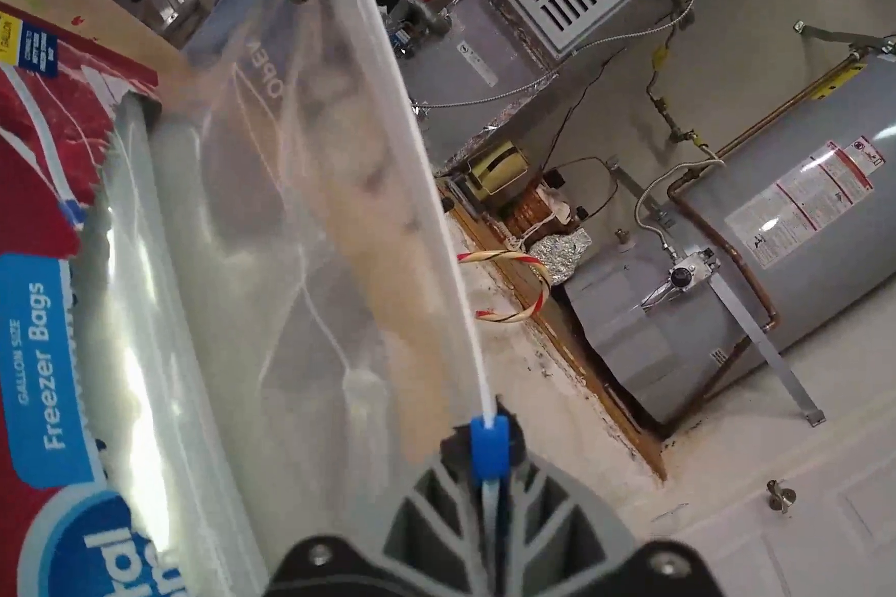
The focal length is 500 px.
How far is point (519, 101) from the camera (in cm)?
136.3
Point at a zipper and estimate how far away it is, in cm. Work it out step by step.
Location: (490, 447)
Opposite edges: (489, 418), (492, 481)
Apparent size = √((492 - 489)² + (481 - 418)²) = 63 px
Real size ≈ 1.4 cm
Distance = focal length × real size / apparent size = 500 × 1.4 / 63 = 11.1 cm
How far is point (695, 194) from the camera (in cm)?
148.3
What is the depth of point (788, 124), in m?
1.40
